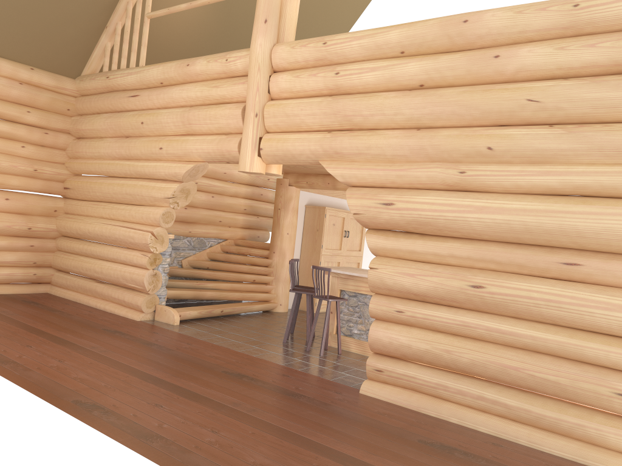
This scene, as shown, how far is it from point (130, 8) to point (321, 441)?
8986mm

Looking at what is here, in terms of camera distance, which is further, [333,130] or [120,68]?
[120,68]

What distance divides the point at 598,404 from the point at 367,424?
214cm

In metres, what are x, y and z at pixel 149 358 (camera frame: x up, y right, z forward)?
(-1.61, -2.06, 6.86)

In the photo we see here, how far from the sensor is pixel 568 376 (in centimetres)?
509

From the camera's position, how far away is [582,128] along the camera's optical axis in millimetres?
5225

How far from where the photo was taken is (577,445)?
502 centimetres

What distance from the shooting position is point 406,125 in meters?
6.46

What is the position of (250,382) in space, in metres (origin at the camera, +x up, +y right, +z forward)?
(-1.76, -0.71, 6.32)

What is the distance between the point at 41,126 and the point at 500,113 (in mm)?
8795

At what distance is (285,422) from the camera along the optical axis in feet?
16.9

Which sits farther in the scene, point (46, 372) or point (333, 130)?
point (333, 130)

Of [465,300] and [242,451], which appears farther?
[465,300]

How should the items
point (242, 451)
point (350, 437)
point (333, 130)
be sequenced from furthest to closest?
point (333, 130) → point (350, 437) → point (242, 451)

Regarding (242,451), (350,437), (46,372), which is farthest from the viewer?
(46,372)

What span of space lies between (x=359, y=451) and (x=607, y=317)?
2565 mm

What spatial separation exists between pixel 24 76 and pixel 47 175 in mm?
1910

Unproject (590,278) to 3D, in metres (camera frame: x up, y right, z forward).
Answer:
(-0.43, 2.67, 5.16)

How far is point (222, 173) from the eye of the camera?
11830 mm

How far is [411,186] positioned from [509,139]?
1.24 metres

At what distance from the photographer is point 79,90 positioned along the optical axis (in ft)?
36.0

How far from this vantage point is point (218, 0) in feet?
28.9

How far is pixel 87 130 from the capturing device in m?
10.6
